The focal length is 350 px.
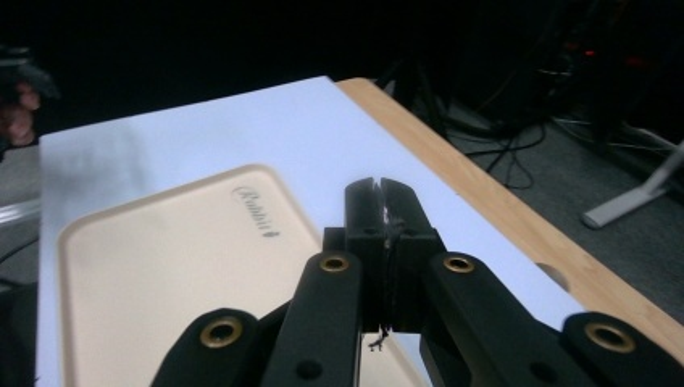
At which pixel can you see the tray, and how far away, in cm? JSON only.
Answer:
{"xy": [162, 273], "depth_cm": 38.3}

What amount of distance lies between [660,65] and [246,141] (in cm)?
170.1

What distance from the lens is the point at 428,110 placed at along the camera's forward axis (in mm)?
1700

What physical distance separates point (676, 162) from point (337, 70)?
1.36 metres

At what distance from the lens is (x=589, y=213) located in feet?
4.35

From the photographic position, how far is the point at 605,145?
169.8 cm

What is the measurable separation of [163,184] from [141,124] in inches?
6.48

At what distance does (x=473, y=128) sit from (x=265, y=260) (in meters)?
1.54

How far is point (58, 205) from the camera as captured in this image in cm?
44.5

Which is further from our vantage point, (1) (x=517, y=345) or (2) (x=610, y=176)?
(2) (x=610, y=176)

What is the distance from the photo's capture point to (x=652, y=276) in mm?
1179

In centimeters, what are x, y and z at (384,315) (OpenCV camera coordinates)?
(1.0, 2.9, 8.2)

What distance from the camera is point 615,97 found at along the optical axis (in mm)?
1589

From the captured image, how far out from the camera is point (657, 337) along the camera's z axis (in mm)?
384

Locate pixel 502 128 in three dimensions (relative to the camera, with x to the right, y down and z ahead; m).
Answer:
(0.790, -0.318, 1.713)

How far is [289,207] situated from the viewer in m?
0.46

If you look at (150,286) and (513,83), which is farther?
(513,83)

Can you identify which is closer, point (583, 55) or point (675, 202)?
point (675, 202)
